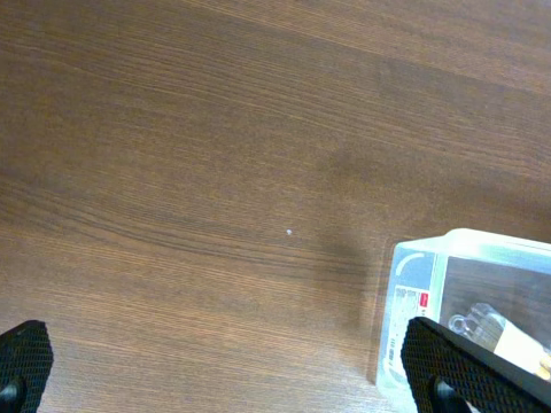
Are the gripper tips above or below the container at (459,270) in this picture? Below
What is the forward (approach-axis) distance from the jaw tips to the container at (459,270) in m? Roughly 0.272 m
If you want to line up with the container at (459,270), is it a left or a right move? Right
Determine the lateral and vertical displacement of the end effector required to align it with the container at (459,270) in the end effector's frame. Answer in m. Right 0.257 m, down 0.174 m
